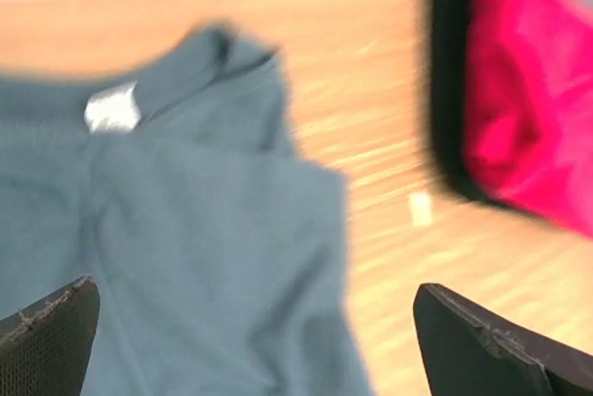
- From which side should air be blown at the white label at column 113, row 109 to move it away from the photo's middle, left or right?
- right
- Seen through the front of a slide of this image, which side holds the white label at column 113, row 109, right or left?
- left
